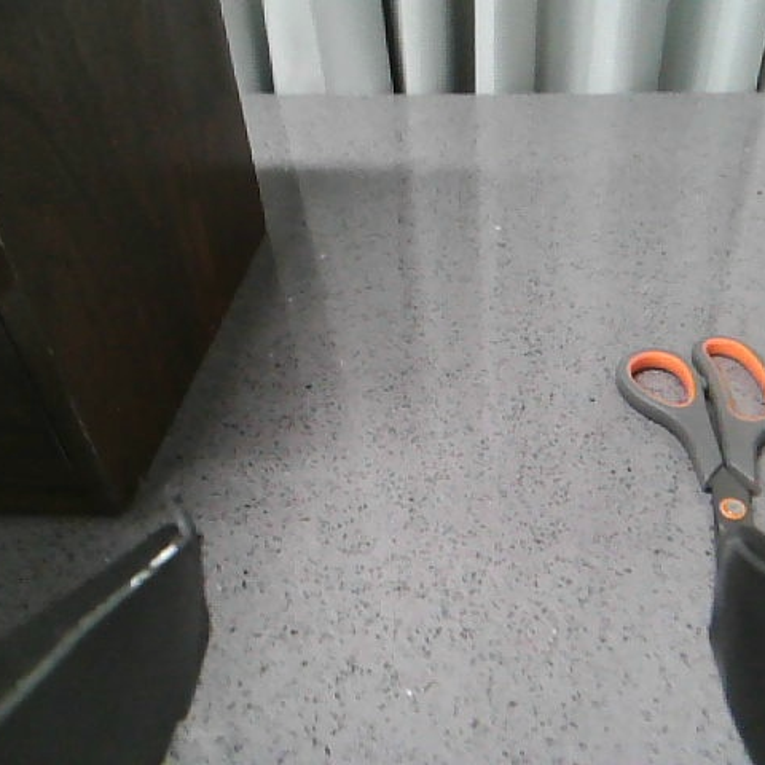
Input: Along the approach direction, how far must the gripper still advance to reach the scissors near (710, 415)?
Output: about 244 mm
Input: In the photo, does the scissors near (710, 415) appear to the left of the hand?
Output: no
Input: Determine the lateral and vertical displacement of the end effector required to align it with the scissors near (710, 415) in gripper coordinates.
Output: 119 mm to the right, then 84 mm down
